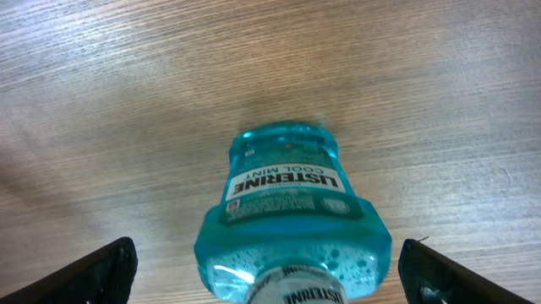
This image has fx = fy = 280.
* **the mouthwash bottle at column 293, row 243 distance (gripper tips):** 19 millimetres
